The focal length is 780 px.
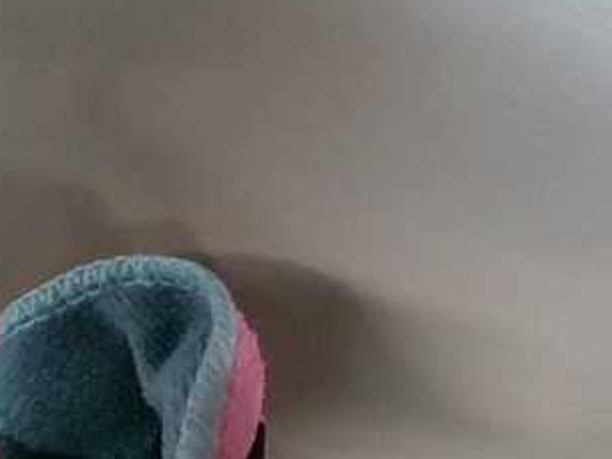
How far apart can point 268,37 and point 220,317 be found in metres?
0.05

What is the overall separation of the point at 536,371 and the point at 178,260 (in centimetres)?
8.6

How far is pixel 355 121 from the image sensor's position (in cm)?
15.4

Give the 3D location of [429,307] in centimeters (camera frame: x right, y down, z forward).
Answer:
(2.6, 1.6, 17.1)

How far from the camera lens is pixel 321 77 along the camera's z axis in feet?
0.49

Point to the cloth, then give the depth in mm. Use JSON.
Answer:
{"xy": [101, 425], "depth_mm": 156}

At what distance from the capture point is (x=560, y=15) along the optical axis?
147 mm

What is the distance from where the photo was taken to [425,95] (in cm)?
15.3

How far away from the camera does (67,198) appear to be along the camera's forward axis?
6.28 inches

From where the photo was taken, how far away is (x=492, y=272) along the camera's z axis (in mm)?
168

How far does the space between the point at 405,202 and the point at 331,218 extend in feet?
0.05

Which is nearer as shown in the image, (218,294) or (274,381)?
(218,294)

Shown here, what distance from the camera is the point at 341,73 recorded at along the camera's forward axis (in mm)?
151

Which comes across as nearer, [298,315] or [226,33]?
[226,33]

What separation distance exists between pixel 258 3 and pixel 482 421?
4.19 inches

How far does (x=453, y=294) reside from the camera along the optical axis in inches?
6.70

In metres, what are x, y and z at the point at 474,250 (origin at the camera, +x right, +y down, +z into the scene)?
(0.035, 0.004, 0.166)

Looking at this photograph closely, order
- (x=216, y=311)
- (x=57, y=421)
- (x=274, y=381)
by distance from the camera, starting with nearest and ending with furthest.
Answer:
(x=216, y=311) → (x=57, y=421) → (x=274, y=381)
